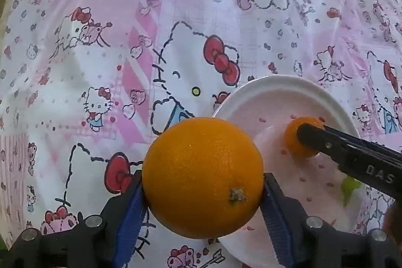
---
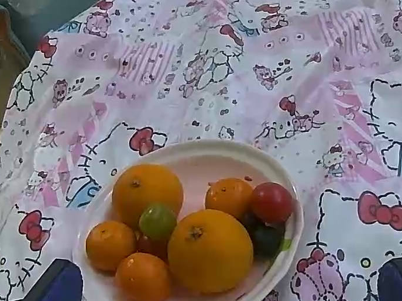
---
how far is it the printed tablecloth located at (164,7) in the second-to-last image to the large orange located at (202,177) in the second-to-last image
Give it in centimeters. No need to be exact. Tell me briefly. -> About 21cm, straight-line.
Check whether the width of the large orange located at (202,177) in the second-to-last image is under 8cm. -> Yes
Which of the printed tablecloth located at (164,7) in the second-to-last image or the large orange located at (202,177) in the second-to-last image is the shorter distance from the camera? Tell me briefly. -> The large orange, I think.
